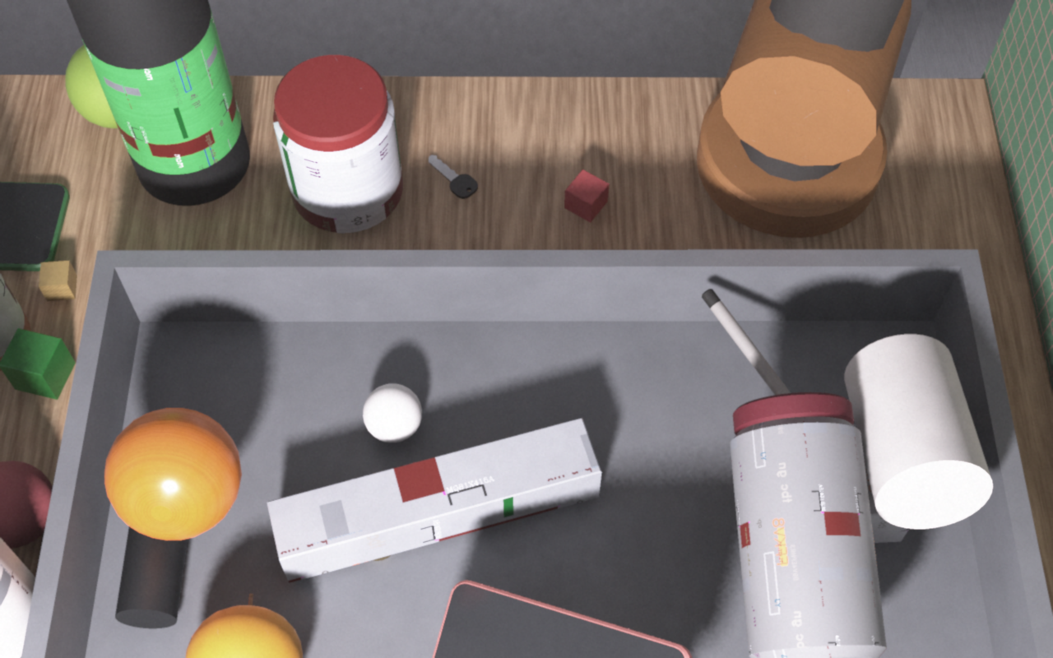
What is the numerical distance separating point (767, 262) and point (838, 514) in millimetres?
208

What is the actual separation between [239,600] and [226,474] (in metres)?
0.103

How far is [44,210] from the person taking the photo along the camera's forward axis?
1026 millimetres

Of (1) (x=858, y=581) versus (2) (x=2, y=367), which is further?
(2) (x=2, y=367)

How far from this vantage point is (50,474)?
926 millimetres

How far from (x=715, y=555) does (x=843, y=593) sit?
137 millimetres

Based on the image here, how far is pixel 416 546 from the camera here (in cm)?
89.1

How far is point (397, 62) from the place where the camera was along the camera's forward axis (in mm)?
1379

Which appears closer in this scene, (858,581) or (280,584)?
(858,581)

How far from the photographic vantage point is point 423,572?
88.8cm

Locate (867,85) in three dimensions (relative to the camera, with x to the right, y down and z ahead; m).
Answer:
(0.222, -0.158, 0.886)

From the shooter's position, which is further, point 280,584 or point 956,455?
point 280,584

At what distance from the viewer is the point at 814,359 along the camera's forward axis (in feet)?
3.179

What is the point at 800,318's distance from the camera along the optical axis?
3.223ft

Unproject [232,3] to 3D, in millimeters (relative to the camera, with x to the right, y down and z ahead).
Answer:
(-282, -312, 1308)

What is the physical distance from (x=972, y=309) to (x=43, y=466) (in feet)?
2.084

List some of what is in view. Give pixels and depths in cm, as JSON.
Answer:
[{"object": "block", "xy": [37, 363], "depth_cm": 92.7}, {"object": "key", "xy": [455, 179], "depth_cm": 104.8}]

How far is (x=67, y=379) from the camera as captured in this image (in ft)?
3.153
